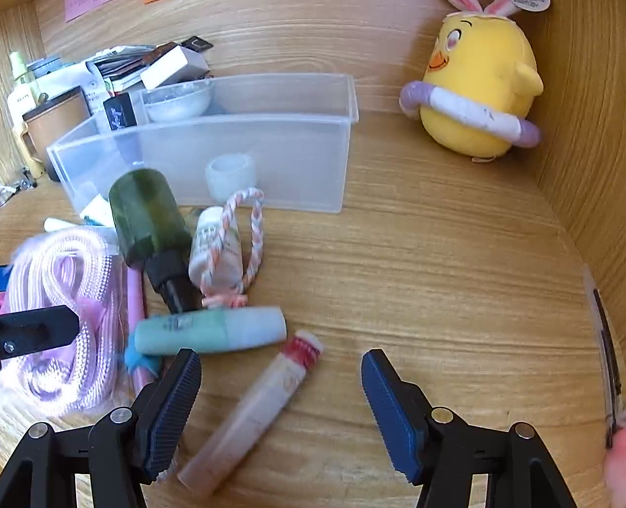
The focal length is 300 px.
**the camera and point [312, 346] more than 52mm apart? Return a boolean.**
true

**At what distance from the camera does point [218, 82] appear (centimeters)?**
around 28.7cm

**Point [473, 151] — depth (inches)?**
around 10.8in

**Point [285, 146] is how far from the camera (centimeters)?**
around 18.2cm

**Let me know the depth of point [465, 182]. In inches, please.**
around 10.3in

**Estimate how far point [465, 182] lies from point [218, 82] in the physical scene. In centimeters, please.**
around 27.5cm

